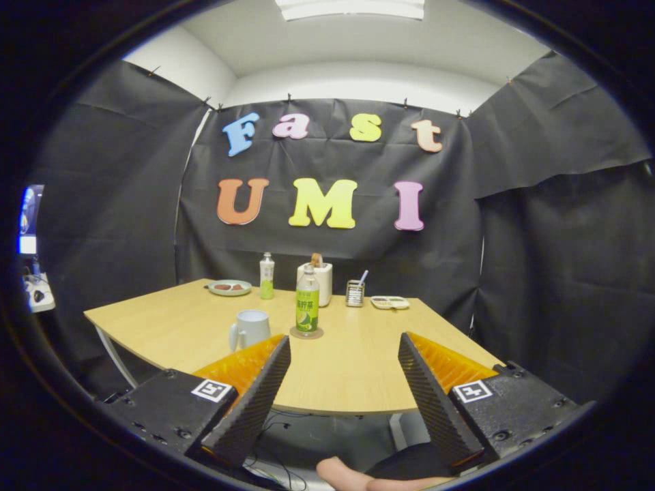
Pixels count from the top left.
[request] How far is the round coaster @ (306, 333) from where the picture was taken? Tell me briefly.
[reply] The round coaster @ (306, 333) is at a depth of 56.0 centimeters.
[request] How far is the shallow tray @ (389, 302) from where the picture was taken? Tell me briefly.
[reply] The shallow tray @ (389, 302) is at a depth of 87.4 centimeters.
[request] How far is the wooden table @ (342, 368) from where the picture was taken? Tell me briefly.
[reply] The wooden table @ (342, 368) is at a depth of 38.5 centimeters.
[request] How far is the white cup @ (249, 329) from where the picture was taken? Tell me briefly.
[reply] The white cup @ (249, 329) is at a depth of 42.8 centimeters.
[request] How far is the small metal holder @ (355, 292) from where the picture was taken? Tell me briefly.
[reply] The small metal holder @ (355, 292) is at a depth of 87.4 centimeters.
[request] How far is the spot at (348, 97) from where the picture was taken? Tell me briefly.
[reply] The spot at (348, 97) is at a depth of 116.4 centimeters.
